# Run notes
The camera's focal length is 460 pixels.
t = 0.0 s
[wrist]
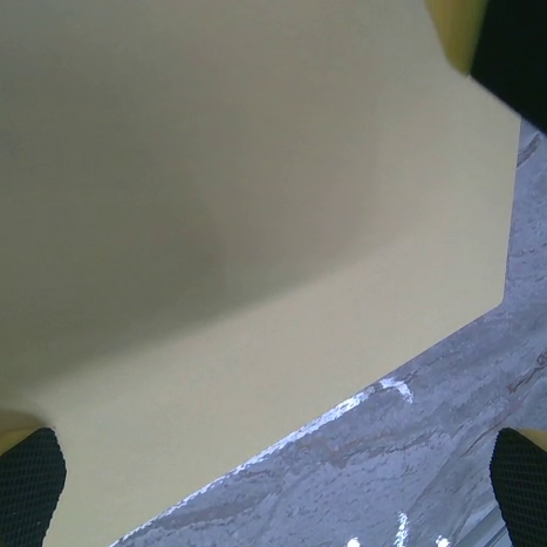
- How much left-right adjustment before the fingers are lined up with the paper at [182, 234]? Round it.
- left: 2 cm
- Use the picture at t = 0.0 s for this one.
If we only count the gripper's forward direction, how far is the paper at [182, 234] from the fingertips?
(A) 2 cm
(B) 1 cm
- A
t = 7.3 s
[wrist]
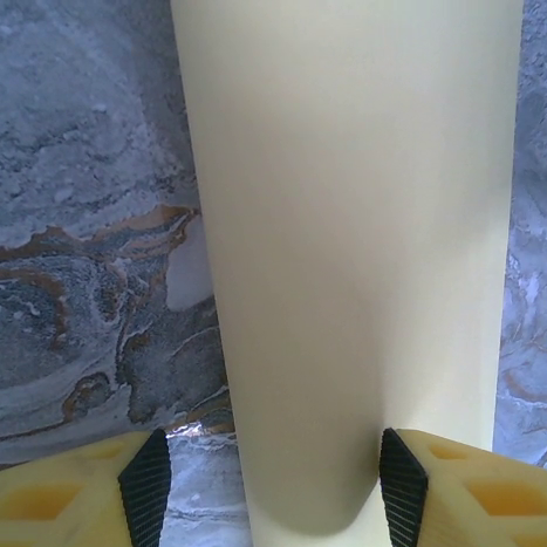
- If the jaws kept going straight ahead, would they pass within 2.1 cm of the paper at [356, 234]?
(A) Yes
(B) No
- B
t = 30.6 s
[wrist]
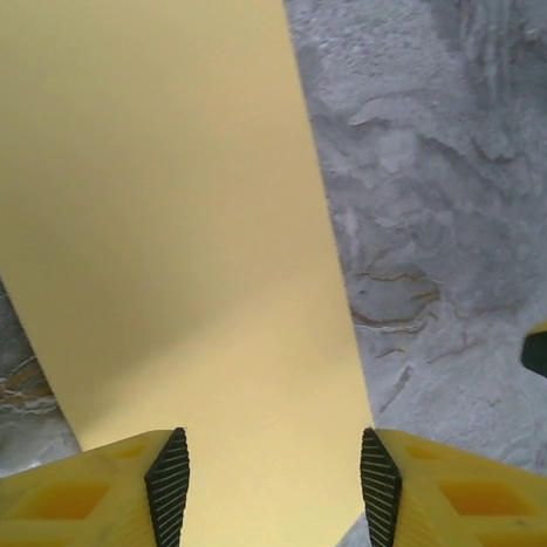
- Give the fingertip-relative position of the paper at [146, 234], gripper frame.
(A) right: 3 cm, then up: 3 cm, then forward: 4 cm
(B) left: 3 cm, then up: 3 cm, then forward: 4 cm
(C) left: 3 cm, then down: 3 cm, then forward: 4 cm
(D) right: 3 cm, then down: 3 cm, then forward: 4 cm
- B
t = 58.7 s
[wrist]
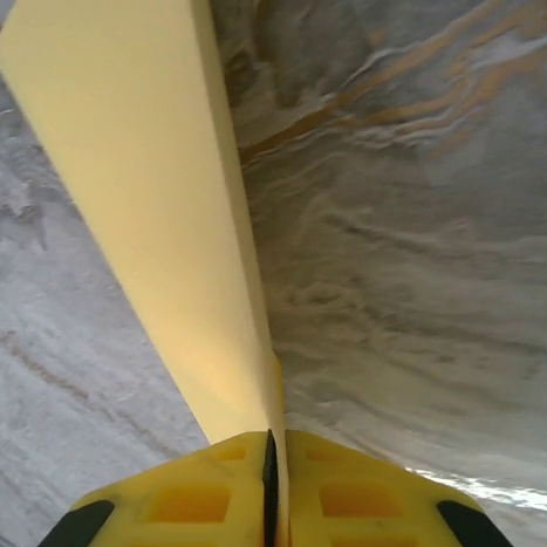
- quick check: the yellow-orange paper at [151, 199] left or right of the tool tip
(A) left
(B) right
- A
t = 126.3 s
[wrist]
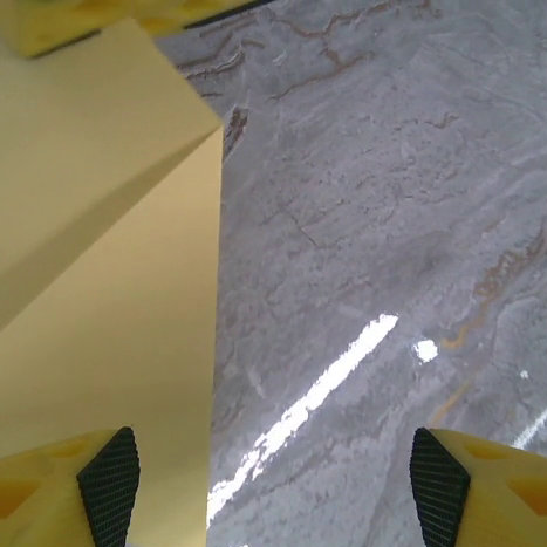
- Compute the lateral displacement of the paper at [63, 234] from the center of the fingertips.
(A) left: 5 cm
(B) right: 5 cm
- A
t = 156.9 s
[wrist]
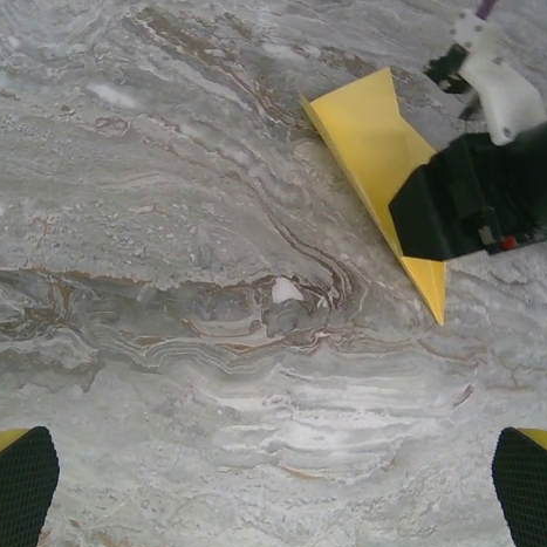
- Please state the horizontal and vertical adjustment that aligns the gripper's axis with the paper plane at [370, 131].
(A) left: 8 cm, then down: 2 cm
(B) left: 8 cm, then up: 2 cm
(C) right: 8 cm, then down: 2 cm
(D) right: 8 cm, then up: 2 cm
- D
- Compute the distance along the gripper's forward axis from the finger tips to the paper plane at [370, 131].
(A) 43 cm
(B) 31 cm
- B
